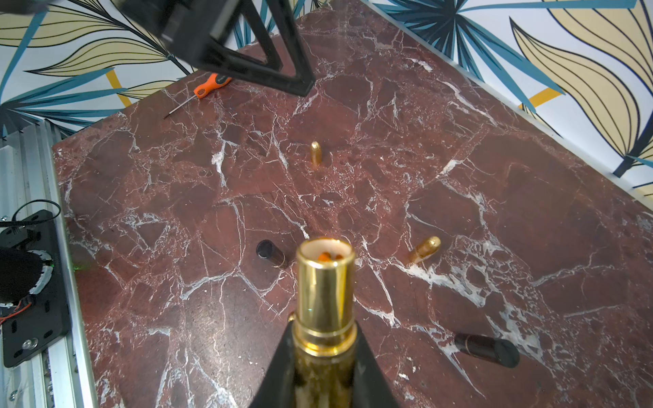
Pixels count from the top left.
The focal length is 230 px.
Input: is the spot at (167, 32) more distant from the lens than the spot at (265, 394)
Reply YES or NO.
Output: YES.
Input: Along the viewing direction, how far away is the spot at (572, 131)?
Output: The depth is 37.0 centimetres.
Input: What is the Euclidean distance between the spot at (205, 61) and the spot at (75, 71)?
Output: Just about 54.7 centimetres.
Input: How far from the camera would you say the spot at (551, 103) is?
Output: Close to 37.5 centimetres.
